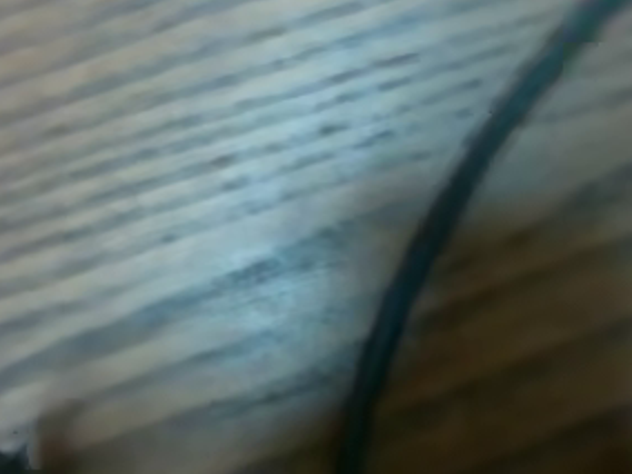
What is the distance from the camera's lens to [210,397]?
10.6cm

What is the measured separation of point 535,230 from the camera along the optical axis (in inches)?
3.93

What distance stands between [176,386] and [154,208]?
0.086ft

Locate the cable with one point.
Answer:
(395, 341)

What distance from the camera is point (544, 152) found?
100 millimetres

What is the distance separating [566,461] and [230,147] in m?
0.065

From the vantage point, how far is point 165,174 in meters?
0.107

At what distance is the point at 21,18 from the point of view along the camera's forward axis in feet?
0.363

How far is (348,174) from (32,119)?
0.049 m

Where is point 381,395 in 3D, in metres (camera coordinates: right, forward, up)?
(0.009, 0.102, -0.022)

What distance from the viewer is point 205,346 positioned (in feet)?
0.348

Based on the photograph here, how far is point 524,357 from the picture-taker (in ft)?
0.327

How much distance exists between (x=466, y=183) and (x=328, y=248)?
0.071ft

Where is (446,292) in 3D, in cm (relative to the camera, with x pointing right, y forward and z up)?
(1.8, 10.1, -0.8)

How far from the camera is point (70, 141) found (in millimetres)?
109
